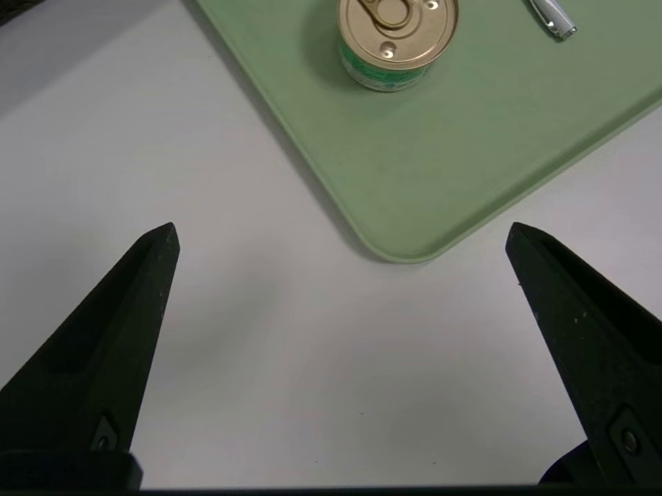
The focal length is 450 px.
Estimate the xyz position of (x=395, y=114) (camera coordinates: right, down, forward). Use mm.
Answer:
(39, -81, 273)

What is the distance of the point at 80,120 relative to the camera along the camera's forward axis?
0.269 m

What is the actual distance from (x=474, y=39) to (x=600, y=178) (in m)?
0.114

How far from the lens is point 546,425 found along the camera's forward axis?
267 millimetres

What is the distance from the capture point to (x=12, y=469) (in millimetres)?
55

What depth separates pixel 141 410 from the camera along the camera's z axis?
261 millimetres

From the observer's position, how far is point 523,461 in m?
0.266

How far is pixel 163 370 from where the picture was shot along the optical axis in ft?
0.862

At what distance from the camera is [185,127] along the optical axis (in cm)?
27.1

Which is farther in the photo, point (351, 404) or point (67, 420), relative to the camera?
point (351, 404)

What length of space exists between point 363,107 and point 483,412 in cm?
19.7

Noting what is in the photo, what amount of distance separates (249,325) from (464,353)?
0.425ft

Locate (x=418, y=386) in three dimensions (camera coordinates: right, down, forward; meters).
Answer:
(0.052, 0.082, 0.267)

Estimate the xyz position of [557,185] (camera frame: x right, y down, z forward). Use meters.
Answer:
(0.137, -0.038, 0.275)

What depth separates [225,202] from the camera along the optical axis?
26.9 cm

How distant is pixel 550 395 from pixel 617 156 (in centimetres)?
15.0

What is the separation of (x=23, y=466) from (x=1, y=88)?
0.302 metres

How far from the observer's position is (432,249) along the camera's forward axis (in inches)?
10.43

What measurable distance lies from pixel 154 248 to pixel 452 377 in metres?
0.214

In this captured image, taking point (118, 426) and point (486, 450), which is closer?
point (118, 426)

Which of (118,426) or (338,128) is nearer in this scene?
(118,426)
